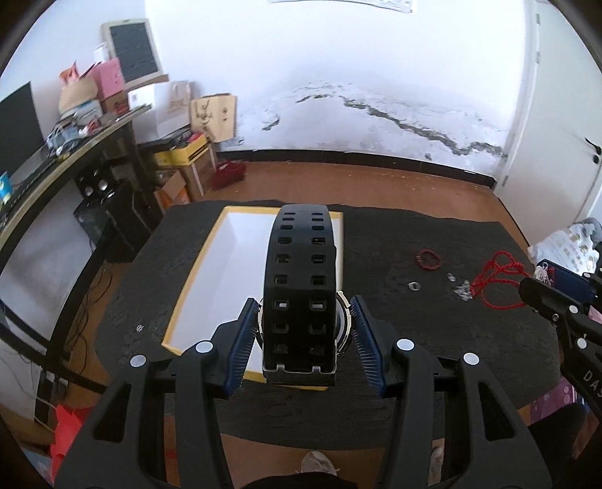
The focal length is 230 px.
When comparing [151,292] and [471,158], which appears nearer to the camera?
[151,292]

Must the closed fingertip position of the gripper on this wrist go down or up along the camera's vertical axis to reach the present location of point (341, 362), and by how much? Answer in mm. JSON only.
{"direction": "down", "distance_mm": 163}

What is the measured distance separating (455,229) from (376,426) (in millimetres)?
548

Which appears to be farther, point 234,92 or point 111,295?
point 234,92

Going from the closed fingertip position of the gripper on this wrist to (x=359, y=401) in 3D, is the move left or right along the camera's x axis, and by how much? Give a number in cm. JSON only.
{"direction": "right", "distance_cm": 9.3}

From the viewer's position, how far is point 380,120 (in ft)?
4.58

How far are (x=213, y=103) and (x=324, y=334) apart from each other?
1.63 m

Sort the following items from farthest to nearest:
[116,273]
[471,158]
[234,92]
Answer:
[471,158] → [234,92] → [116,273]

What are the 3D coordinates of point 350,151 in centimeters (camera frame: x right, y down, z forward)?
(35.9, -69.5, 159.7)

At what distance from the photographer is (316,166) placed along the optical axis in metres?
1.66

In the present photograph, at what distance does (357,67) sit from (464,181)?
128.9 centimetres

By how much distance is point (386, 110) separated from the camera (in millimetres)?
1330

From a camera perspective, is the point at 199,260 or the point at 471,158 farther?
the point at 471,158

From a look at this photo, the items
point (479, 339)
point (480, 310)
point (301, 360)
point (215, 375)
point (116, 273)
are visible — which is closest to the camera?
point (215, 375)

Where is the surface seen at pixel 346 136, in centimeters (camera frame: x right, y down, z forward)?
(32.4, -78.0, 152.0)

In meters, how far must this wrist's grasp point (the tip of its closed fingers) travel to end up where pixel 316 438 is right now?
0.29

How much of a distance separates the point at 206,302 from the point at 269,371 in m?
0.36

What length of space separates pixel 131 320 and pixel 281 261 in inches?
19.41

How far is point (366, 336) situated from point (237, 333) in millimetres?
52

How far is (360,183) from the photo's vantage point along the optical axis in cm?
150.3

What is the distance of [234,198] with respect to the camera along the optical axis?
4.648 feet

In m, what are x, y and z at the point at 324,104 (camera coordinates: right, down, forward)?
(0.154, -0.958, 1.364)

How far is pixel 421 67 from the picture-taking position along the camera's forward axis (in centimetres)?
104.7

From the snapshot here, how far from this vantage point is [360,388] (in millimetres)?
314

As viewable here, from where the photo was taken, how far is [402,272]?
0.47 meters

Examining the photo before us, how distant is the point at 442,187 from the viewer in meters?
1.50

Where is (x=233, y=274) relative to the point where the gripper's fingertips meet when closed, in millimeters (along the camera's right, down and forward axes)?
(-143, 29, 339)
